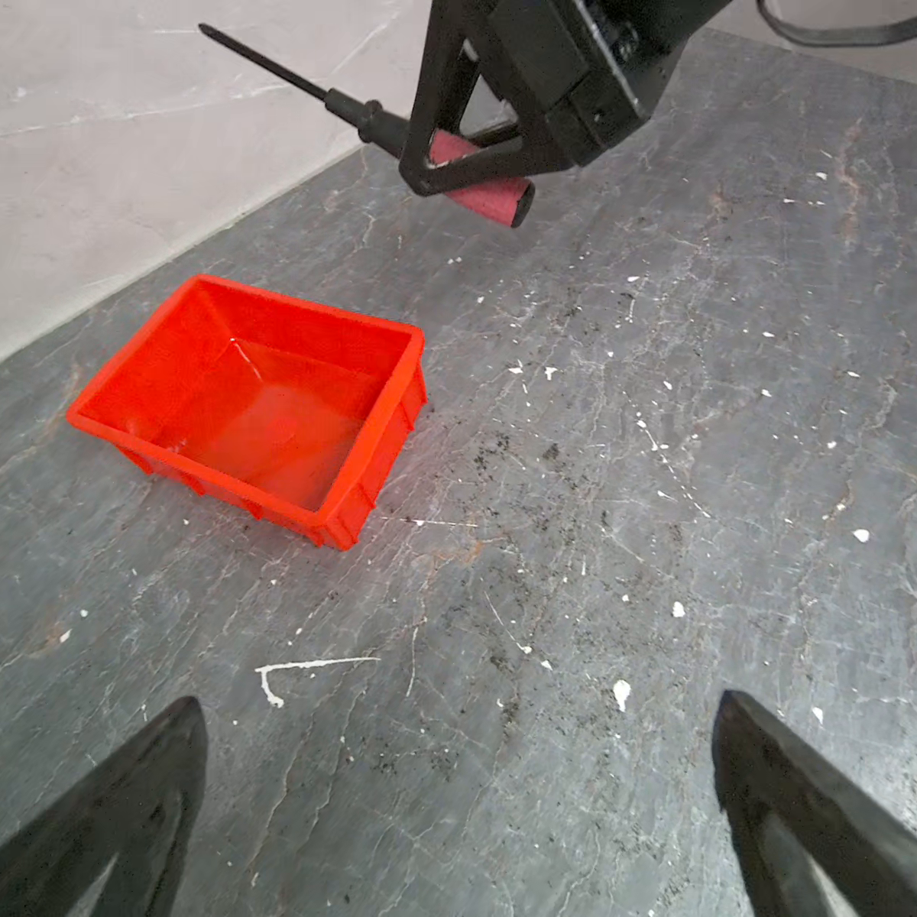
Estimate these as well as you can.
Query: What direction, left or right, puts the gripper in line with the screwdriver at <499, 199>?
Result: Right
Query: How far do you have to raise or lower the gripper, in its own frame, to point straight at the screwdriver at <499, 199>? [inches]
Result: 3.0 in up
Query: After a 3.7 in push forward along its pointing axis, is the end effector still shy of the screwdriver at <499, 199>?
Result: Yep
